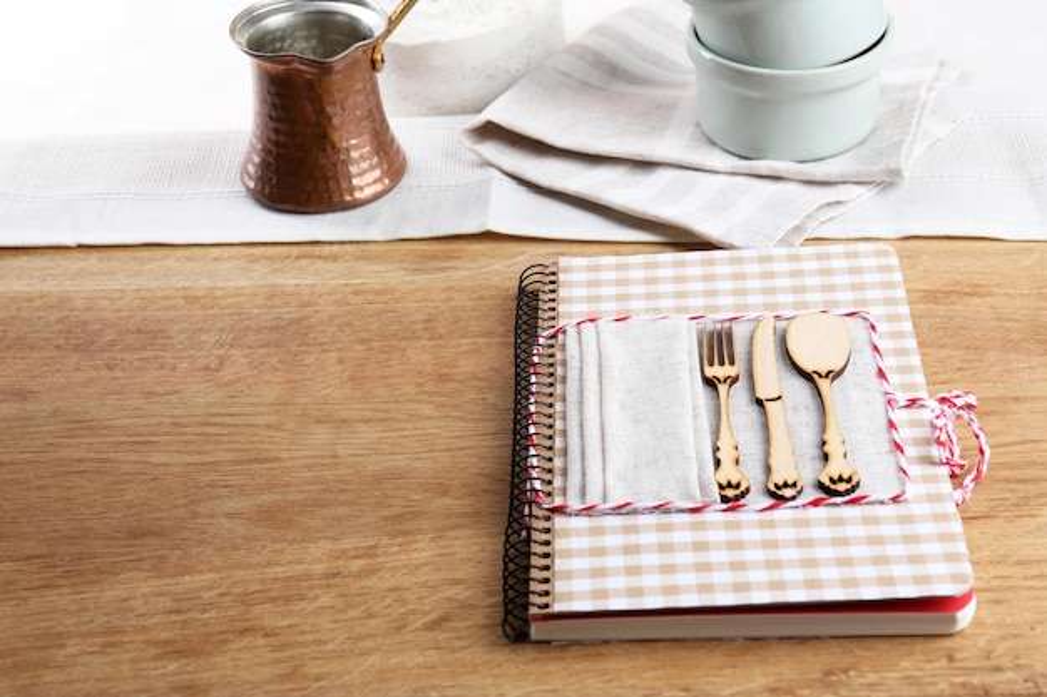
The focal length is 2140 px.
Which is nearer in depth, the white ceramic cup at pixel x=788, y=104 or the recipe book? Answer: It's the recipe book.
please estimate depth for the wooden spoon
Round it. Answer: Looks like 86 cm.
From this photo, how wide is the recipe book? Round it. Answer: Roughly 17 cm.
